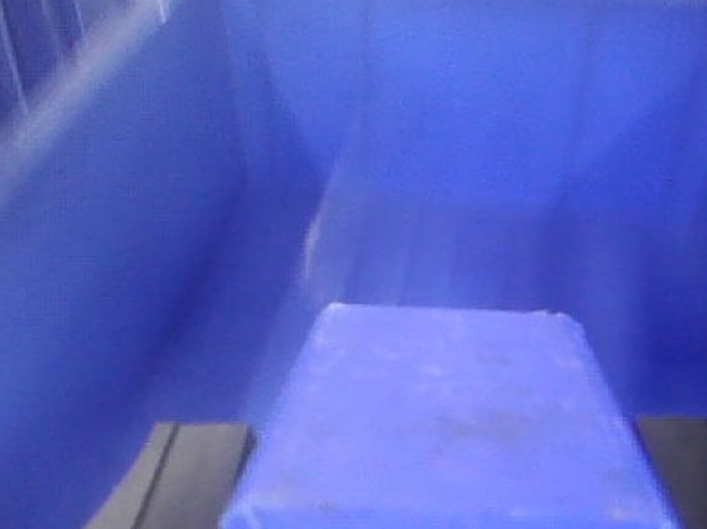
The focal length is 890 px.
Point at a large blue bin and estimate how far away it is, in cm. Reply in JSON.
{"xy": [295, 141], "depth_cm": 58.6}
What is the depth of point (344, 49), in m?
0.55
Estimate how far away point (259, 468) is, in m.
0.08
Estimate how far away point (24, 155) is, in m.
0.35
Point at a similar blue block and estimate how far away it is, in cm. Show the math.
Pixel: (448, 524)
Edge pixels: (232, 502), (666, 502)
Apparent size = 666 - 232 = 434 px
Physical size ~ 3.9 cm
Depth = focal length * physical size / apparent size = 890 * 3.9 / 434 = 8.0 cm
